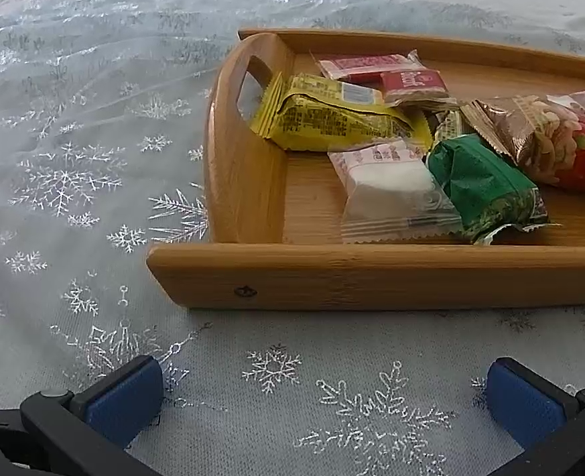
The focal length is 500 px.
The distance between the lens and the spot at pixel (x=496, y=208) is 173 mm.
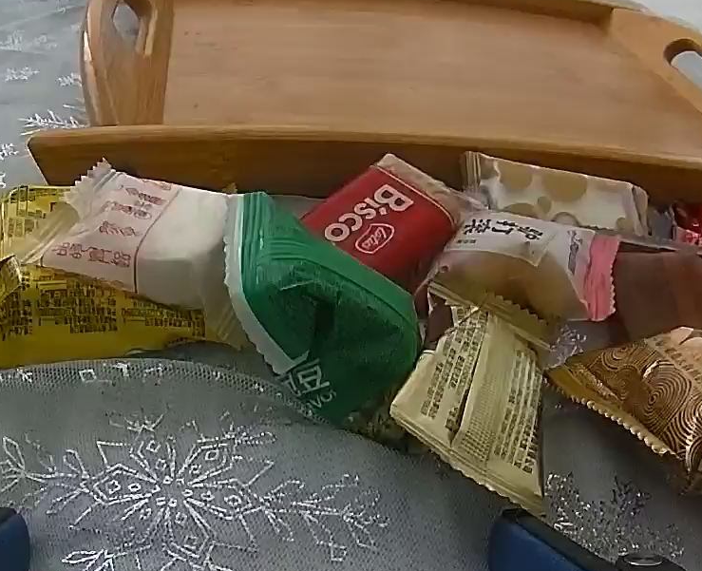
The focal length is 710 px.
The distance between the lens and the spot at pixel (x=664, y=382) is 156 mm.
